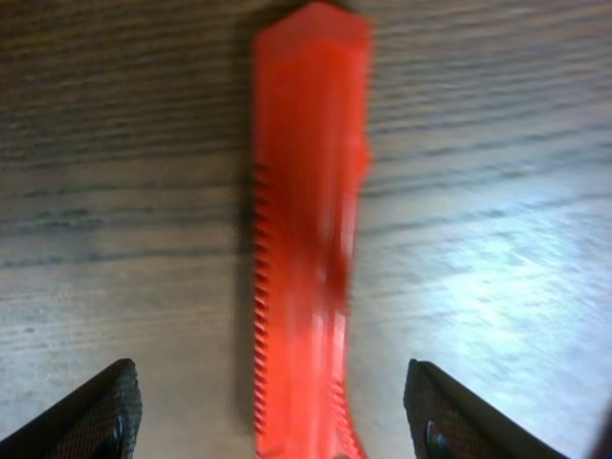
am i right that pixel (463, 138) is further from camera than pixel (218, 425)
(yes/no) No
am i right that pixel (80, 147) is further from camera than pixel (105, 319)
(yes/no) No
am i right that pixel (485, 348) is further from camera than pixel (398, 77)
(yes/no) Yes
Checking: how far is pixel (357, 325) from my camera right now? 12.5 cm
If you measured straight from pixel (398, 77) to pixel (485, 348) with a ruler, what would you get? 8.6 cm
